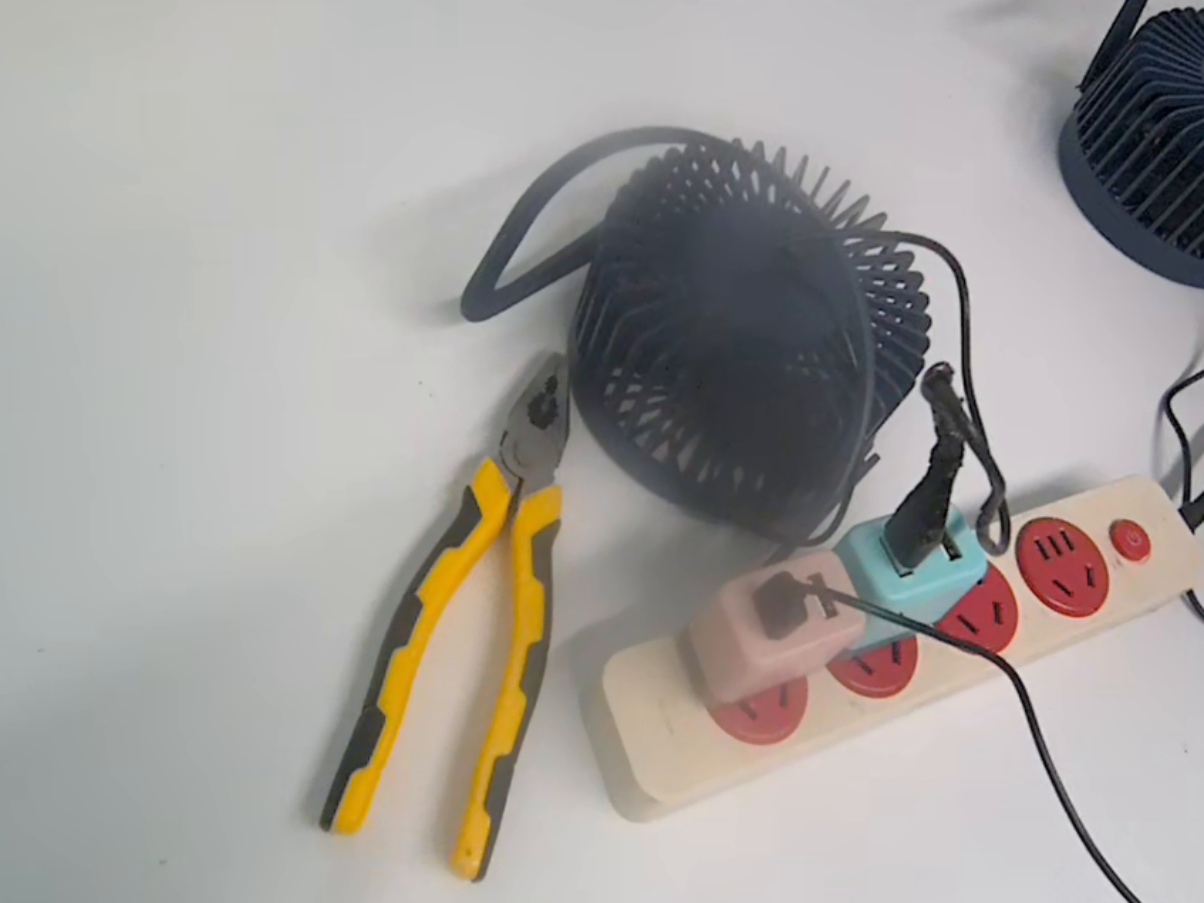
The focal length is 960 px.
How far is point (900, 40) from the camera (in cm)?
53.9
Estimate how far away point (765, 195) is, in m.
0.364
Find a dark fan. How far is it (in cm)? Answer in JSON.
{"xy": [752, 307], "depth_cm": 33.6}
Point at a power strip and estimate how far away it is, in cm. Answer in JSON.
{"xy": [1102, 556], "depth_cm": 35.9}
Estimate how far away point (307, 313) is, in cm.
36.9
